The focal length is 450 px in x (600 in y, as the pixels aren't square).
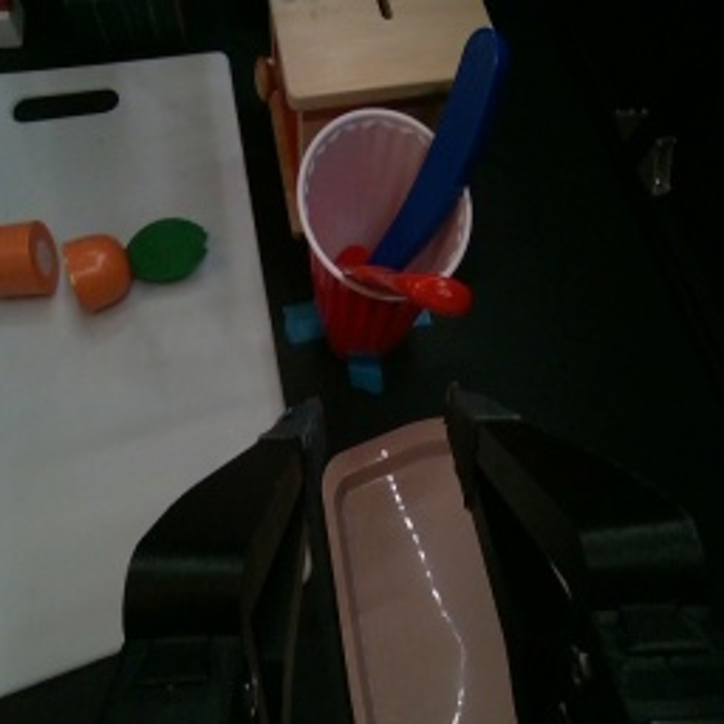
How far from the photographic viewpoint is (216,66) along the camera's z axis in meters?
0.40

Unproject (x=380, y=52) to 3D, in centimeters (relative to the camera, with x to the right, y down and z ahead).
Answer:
(1.1, -15.3, 29.4)

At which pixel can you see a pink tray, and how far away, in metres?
[428, 581], 0.274 metres

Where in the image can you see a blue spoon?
(439,156)

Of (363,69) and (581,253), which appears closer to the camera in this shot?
(363,69)

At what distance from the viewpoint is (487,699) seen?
0.26 meters

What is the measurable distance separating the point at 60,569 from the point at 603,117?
522mm

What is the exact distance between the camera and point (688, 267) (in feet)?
1.26

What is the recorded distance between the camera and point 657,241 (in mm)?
393

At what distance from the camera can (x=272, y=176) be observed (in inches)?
14.33

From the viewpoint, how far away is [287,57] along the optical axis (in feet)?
0.93

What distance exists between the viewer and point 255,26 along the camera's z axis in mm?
422

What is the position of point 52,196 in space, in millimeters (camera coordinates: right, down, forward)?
(-233, -91, 328)

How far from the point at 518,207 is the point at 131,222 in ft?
1.03

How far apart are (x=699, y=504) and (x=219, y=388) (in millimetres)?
343

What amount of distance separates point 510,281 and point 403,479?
155 millimetres

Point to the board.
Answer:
(142, 425)

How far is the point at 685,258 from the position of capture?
0.39 metres

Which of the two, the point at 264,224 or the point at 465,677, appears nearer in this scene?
the point at 465,677

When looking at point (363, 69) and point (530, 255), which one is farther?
point (530, 255)
